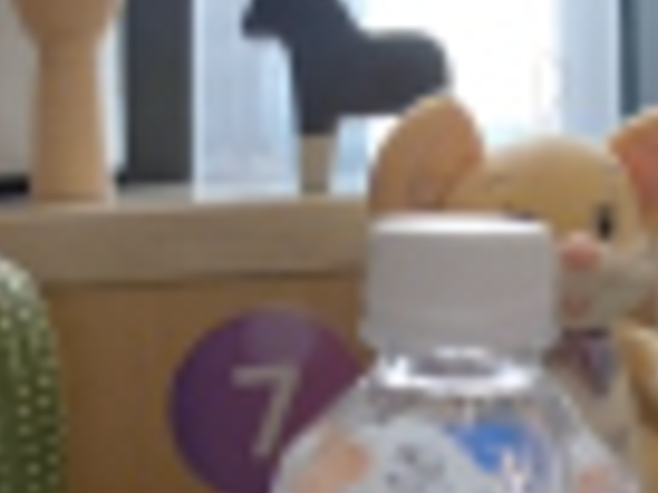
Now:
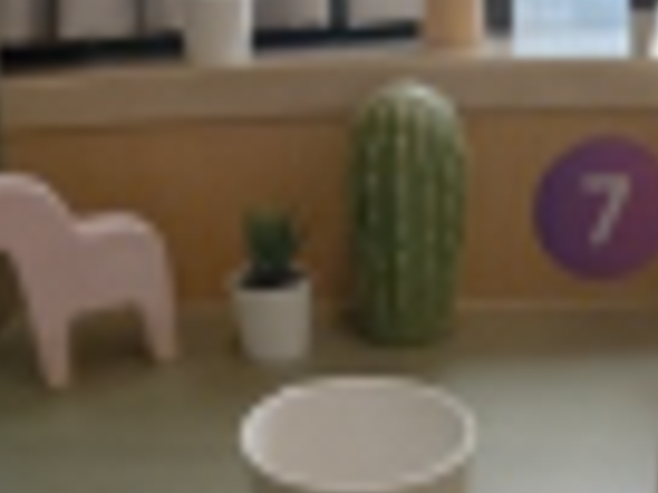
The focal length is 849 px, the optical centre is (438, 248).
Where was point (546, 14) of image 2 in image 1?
[235, 160]
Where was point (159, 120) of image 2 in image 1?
out of view
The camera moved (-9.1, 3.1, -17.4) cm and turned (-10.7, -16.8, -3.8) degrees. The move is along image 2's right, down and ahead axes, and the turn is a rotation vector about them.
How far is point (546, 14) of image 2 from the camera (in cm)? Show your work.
In image 1: (235, 160)
Lens distortion: too large to triangulate
Depth by eye ≈ 117.7 cm
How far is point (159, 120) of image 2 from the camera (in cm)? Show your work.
In image 1: out of view, so can't triangulate
Depth by eye ≈ 64.4 cm
